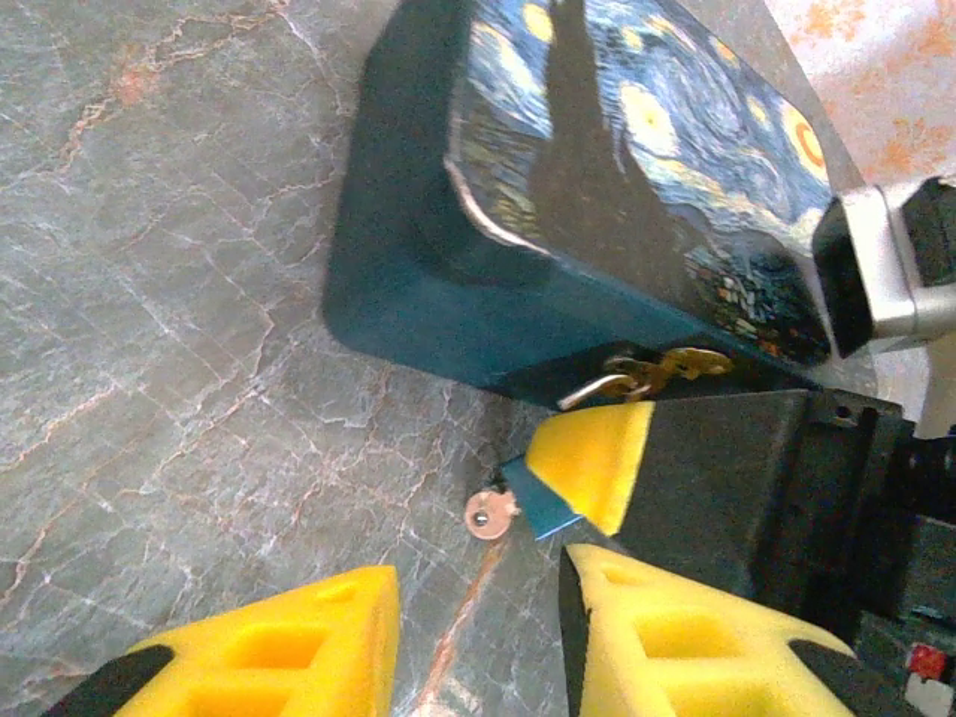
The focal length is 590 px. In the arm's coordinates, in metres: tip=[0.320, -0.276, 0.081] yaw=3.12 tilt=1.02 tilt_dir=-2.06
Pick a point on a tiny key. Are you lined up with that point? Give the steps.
Tiny key: pixel (486, 516)
Spot straight below the gripper: (315, 591)
Offset right in the picture ≈ 0.052 m
Offset up in the picture ≈ 0.022 m
Picture right, in the arm's axes = (cos(yaw), sin(yaw)) = (cos(3.12), sin(3.12)) = (-1.000, 0.022)
Picture up, in the arm's axes = (-sin(yaw), cos(yaw)) = (-0.022, -1.000)
Move = offset right × picture right + offset up × picture up = 0.052 × (-1.000, 0.022) + 0.022 × (-0.022, -1.000) = (-0.052, -0.021) m
Goal = tip + move = (0.320, -0.276) + (-0.052, -0.021) = (0.268, -0.297) m
Distance to move = √((-0.052)² + (-0.021)²) = 0.056 m
Lined up (within 0.02 m)? 0.056 ≥ 0.02, so no
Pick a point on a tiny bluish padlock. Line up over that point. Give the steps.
Tiny bluish padlock: pixel (541, 505)
Spot straight below the gripper: (315, 591)
Offset right in the picture ≈ 0.060 m
Offset up in the picture ≈ 0.024 m
Picture right, in the arm's axes = (cos(yaw), sin(yaw)) = (cos(3.12), sin(3.12)) = (-1.000, 0.022)
Picture up, in the arm's axes = (-sin(yaw), cos(yaw)) = (-0.022, -1.000)
Move = offset right × picture right + offset up × picture up = 0.060 × (-1.000, 0.022) + 0.024 × (-0.022, -1.000) = (-0.061, -0.023) m
Goal = tip + move = (0.320, -0.276) + (-0.061, -0.023) = (0.259, -0.299) m
Distance to move = √((-0.061)² + (-0.023)²) = 0.065 m
Lined up to begin with (within 0.02 m)? 0.065 ≥ 0.02, so no
